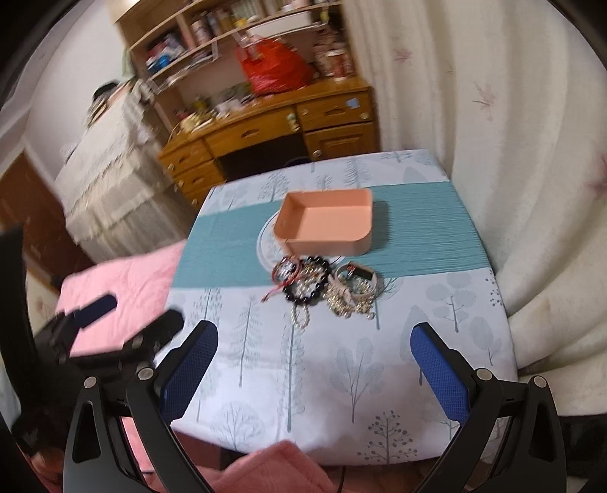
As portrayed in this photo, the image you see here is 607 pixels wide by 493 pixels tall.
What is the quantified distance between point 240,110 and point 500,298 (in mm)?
1380

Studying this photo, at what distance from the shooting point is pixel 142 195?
121.2 cm

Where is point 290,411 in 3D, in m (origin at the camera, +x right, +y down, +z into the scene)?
(-0.033, 0.234, 0.304)

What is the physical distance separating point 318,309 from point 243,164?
4.015ft

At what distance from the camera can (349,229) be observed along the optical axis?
1.542 feet

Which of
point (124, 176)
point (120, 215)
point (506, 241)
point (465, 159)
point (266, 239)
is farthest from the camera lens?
point (120, 215)

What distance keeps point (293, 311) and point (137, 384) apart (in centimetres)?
35.0

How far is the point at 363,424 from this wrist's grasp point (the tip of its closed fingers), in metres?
0.25

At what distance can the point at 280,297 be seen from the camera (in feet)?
1.40

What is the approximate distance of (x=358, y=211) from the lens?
1.613 ft

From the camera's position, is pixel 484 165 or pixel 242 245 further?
pixel 242 245

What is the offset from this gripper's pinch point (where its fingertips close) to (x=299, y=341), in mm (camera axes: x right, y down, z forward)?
(-23, 98, 239)

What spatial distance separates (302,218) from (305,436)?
43.6cm

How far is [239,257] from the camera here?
511 millimetres

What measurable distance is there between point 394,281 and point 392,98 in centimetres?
63.1

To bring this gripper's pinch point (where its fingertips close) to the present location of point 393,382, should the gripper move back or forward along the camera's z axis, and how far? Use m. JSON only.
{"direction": "forward", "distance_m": 0.164}

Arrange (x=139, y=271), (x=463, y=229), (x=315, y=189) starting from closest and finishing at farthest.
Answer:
(x=463, y=229)
(x=315, y=189)
(x=139, y=271)

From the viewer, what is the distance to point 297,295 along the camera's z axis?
0.41 meters

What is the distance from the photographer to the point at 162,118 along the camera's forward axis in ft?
3.66

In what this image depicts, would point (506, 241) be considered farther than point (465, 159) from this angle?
No

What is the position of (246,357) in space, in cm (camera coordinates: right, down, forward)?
(-11.6, 17.2, 37.3)

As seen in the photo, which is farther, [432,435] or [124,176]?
[124,176]

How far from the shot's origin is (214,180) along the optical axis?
4.228 feet

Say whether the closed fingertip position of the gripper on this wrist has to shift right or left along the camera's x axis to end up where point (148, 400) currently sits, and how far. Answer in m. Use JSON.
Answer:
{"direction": "left", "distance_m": 0.054}

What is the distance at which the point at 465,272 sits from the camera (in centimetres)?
35.3

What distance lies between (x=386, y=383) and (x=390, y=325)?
9.3 cm

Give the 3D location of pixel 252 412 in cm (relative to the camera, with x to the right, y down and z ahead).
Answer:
(-9.8, 25.1, 31.4)
